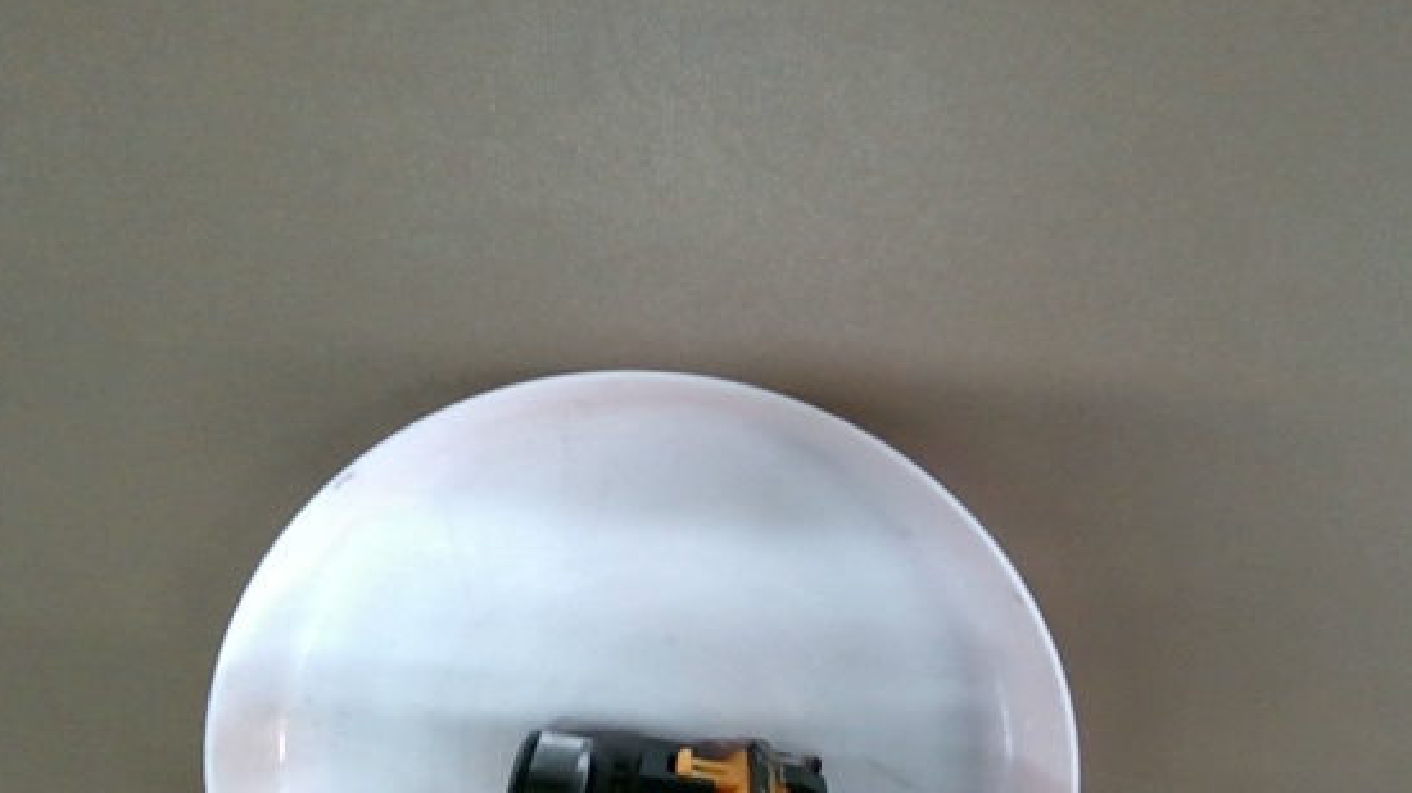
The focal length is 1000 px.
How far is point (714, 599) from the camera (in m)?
0.22
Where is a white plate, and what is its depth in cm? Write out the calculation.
Location: (668, 555)
Edges: (206, 746), (1074, 746)
Apparent size = 1074 - 206 = 868 px
True size ≈ 18.4 cm
Depth = focal length × true size / apparent size = 1000 × 18.4 / 868 = 21.2 cm
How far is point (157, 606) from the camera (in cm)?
22.1
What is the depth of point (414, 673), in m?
0.22
